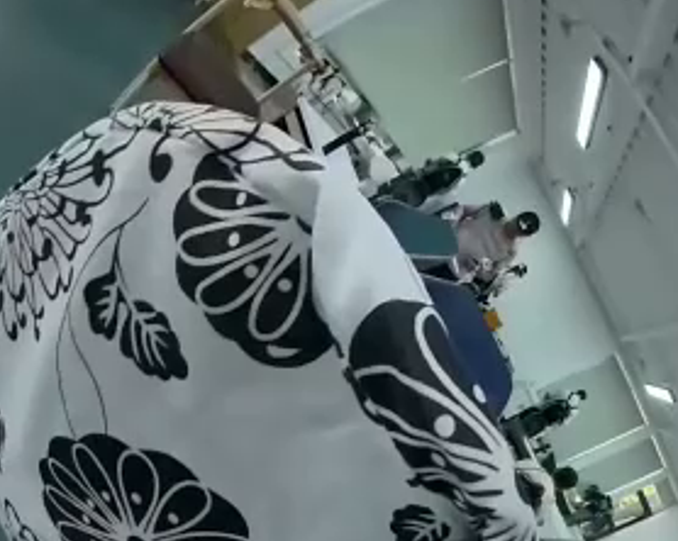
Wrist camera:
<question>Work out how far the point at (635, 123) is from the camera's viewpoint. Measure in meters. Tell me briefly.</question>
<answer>The camera is separated from the point at (635, 123) by 2.423 meters.</answer>
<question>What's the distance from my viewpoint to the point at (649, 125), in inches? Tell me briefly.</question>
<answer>The camera sees the point at (649, 125) at a depth of 88.4 inches.</answer>
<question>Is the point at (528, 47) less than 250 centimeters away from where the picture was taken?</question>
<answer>no</answer>
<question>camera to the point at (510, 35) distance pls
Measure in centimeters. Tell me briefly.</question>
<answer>Measured from the camera, the point at (510, 35) is 371.3 centimeters away.</answer>
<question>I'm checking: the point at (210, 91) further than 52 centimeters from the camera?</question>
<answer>yes</answer>
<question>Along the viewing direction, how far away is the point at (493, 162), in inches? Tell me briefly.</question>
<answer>In this image, the depth of the point at (493, 162) is roughly 207.6 inches.</answer>
